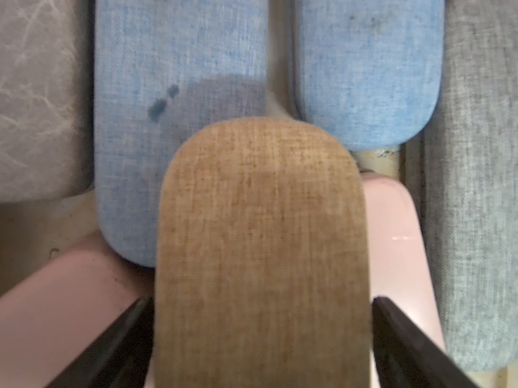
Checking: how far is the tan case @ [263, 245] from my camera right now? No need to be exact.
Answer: 7 centimeters
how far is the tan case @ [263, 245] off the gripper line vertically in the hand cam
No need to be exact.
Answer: up 4 centimeters
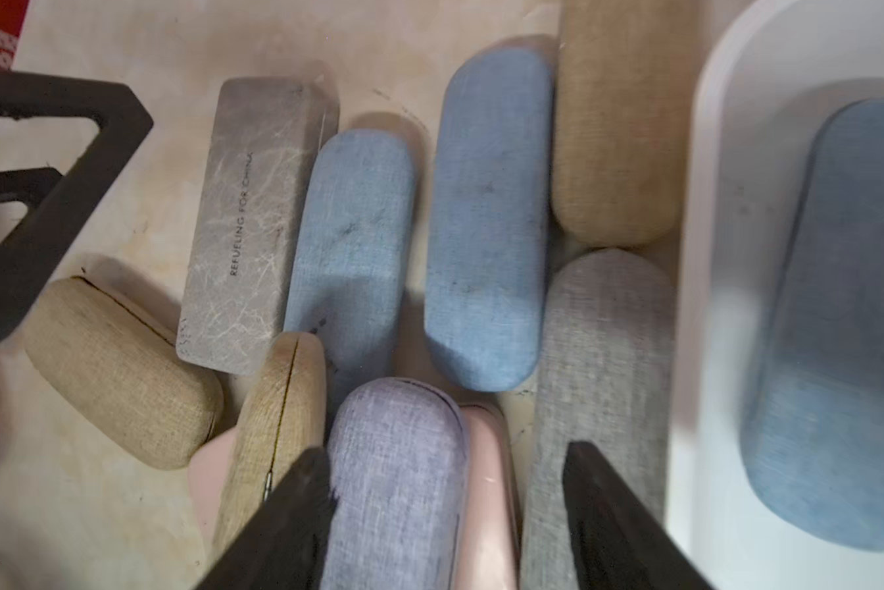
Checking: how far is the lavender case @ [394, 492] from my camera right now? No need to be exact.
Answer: 18 centimeters
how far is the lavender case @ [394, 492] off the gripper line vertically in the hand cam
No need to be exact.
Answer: down 8 centimeters
